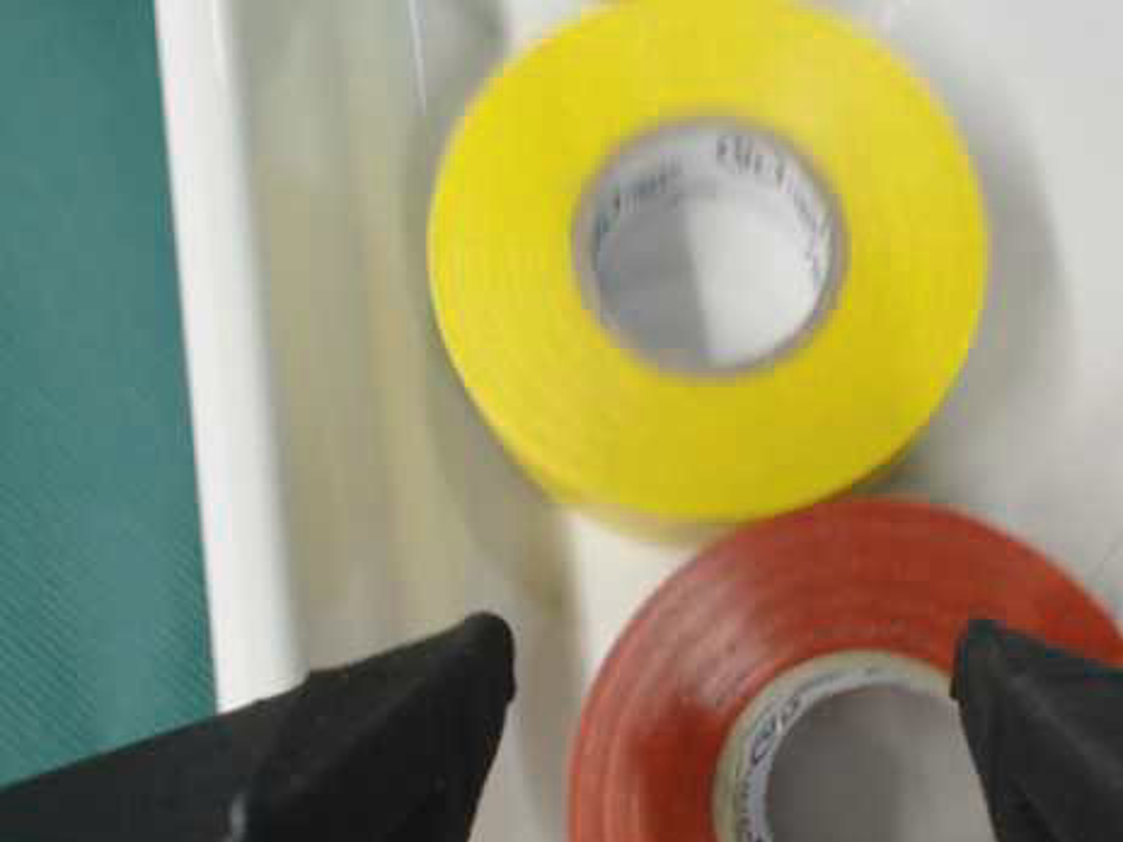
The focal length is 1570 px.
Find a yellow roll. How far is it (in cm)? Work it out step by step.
Position in the image: (778, 95)
Endpoints: (429, 260), (986, 260)
Size in the image = 986 - 429 = 557 px
True size ≈ 7.4 cm
Distance from the camera = focal length · true size / size in the image = 1570 · 7.4 / 557 = 20.9 cm
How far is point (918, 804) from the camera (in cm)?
21.6
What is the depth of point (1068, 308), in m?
0.232
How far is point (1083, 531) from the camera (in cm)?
22.7
